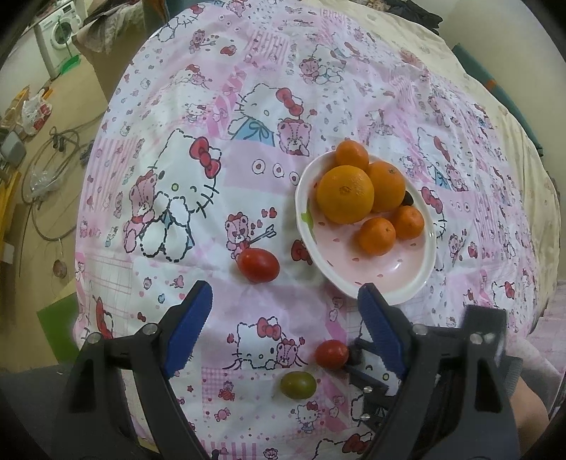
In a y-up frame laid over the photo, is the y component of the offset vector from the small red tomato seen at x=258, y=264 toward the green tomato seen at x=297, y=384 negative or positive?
Negative
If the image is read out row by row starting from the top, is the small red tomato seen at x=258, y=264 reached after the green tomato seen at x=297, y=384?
No
